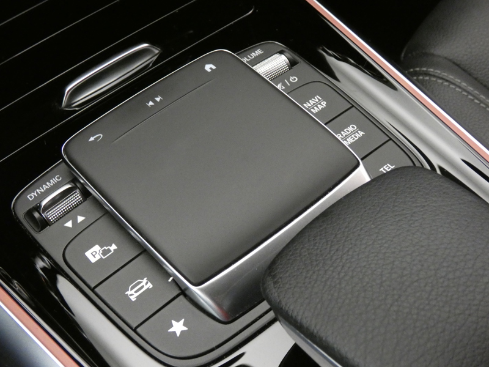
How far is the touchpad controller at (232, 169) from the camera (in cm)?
29.5
